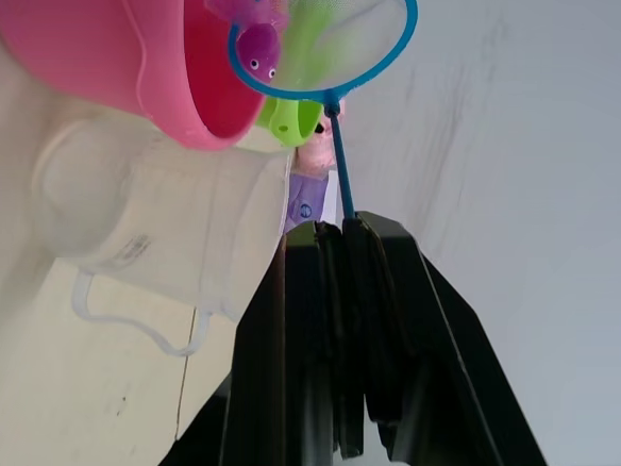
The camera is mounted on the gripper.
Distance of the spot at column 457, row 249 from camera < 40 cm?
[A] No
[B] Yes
A
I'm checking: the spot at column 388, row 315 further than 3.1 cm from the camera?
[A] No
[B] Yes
B
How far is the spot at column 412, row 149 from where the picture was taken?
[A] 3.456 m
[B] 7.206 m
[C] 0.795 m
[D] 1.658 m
C
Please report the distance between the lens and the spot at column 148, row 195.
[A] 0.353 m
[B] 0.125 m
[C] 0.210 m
C
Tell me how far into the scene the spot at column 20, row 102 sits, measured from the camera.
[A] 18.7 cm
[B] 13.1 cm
A
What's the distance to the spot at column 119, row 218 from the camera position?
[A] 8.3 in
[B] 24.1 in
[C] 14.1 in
A
